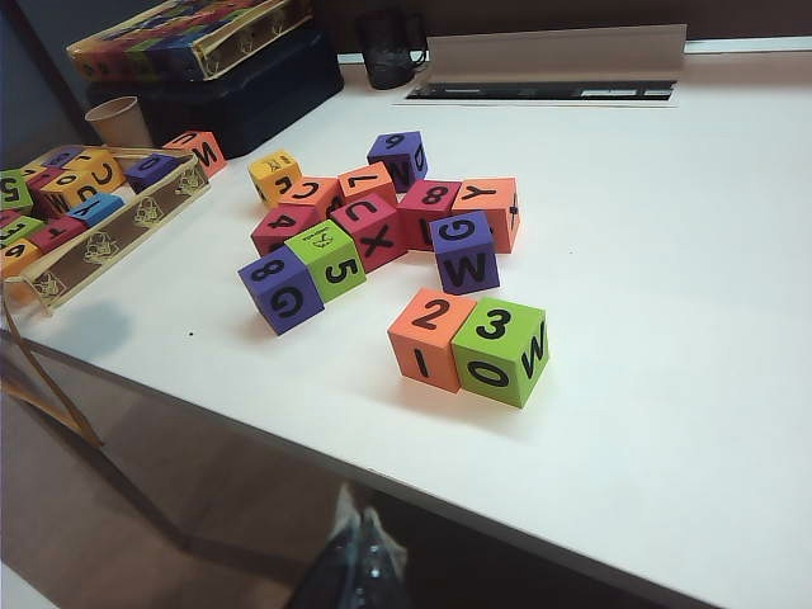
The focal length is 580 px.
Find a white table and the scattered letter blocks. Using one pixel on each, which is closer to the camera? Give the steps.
White table: pixel (685, 292), depth: about 45.6 cm
Scattered letter blocks: pixel (369, 222), depth: about 54.0 cm
Depths: 45.6 < 54.0
Closer: white table
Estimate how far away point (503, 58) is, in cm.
84.7
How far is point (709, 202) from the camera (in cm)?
53.3
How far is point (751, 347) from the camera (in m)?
0.404
